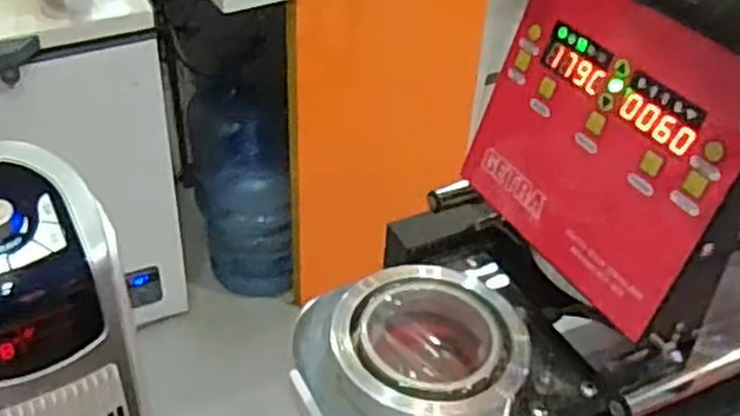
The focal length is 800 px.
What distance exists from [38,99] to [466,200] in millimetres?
1105

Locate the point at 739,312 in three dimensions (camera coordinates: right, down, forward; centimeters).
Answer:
(24.7, 7.0, 58.8)

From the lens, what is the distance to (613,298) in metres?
0.499

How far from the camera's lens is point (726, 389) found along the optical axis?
0.530m

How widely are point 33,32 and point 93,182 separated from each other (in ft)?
1.100

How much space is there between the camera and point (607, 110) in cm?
49.3

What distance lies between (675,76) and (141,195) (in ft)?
4.565

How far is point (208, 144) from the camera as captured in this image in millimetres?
2266

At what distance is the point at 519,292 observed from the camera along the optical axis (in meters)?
0.635

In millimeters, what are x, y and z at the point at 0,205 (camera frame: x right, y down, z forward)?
(-290, -2, 597)

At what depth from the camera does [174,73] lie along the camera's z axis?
2.155 m

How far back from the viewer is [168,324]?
6.528ft

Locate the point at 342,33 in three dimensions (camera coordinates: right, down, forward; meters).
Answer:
(-0.108, -0.622, 2.821)

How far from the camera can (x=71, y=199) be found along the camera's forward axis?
630 millimetres

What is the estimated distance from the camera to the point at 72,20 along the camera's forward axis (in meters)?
1.432
